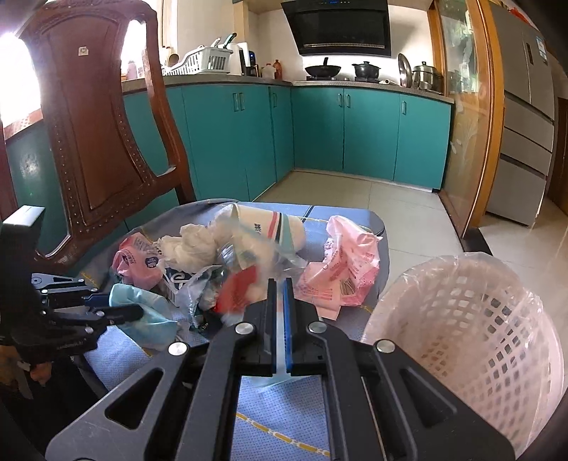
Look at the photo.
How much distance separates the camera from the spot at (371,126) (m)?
1.406 meters, roughly.

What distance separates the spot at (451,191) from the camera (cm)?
Around 120.2 centimeters.

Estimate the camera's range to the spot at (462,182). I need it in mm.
About 1004 millimeters from the camera.

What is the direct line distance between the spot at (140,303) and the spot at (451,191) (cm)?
Looks like 173.9 centimeters.

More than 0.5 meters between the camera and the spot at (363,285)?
No.

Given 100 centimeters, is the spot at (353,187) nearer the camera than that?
No.

